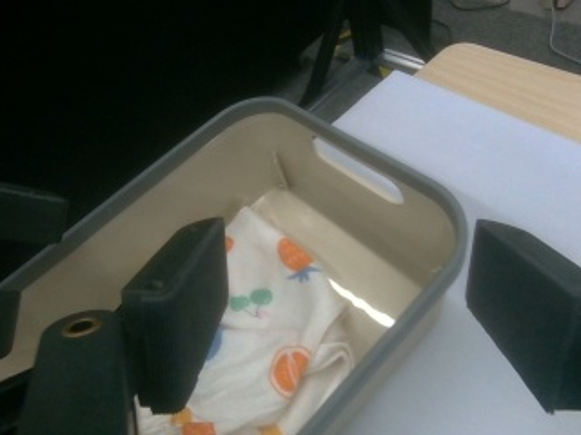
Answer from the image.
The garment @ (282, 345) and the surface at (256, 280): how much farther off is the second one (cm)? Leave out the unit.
5.2
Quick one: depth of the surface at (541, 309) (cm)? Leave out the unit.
7.0
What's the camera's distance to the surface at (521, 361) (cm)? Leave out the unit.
7.6
